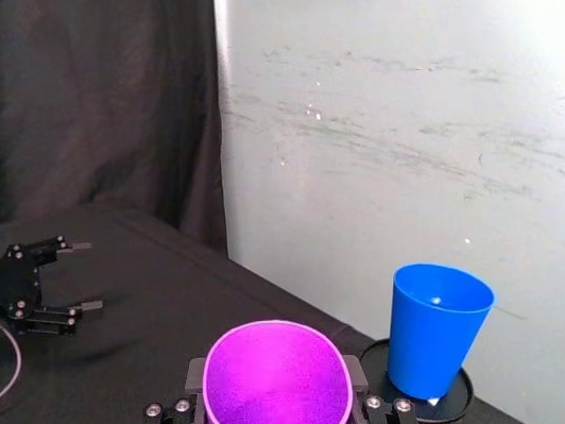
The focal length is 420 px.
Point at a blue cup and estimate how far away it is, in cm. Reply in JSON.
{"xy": [435, 329], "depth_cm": 26.2}
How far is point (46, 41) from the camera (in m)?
0.733
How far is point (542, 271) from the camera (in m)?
0.581
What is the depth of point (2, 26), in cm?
69.6
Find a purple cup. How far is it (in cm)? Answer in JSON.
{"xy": [275, 395], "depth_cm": 17.0}
